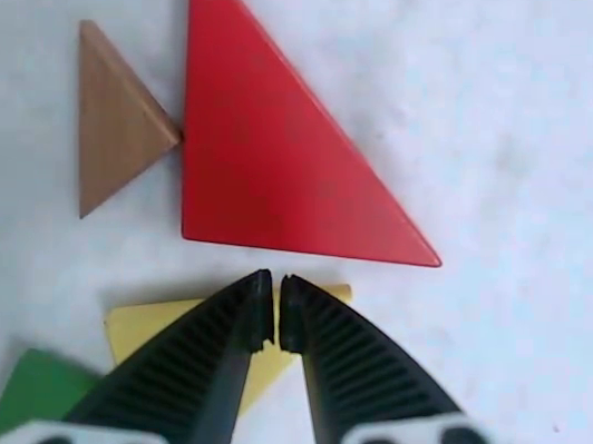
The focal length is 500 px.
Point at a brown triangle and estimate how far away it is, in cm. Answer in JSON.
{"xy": [112, 119], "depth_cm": 11.5}
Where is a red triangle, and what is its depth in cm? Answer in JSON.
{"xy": [273, 170], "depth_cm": 11.9}
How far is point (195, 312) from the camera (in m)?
0.112
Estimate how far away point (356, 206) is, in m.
0.121
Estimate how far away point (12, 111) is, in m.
0.124
